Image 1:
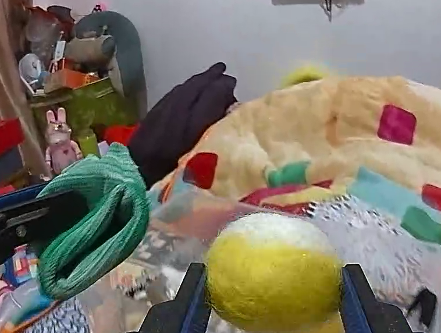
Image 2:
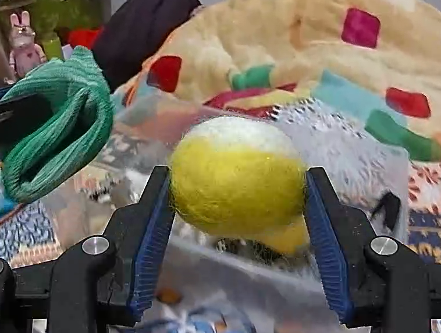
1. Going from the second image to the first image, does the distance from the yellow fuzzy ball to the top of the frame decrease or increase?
increase
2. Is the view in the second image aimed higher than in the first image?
no
